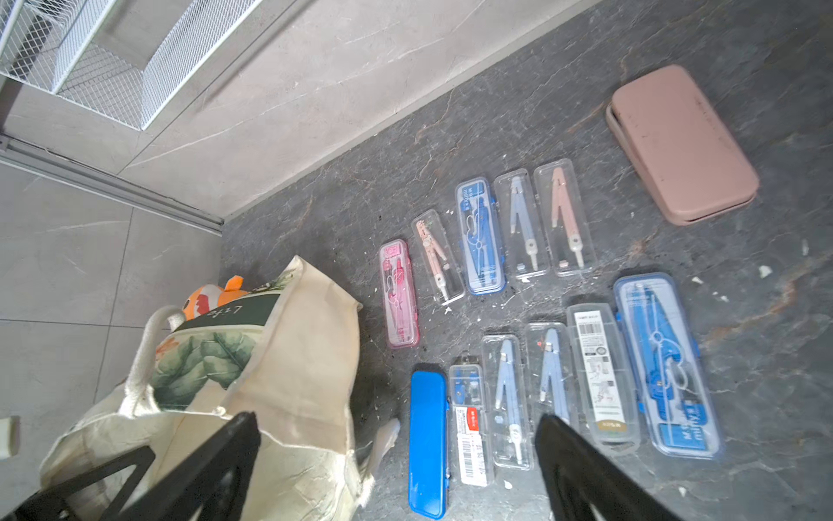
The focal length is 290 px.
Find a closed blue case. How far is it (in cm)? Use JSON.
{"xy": [428, 441], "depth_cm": 38.2}
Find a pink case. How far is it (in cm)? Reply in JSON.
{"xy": [680, 144], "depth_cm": 31.7}
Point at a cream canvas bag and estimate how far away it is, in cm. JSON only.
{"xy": [288, 361], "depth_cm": 31.5}
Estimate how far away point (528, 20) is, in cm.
46.0
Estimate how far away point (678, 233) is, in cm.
31.9
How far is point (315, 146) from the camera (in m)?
0.63
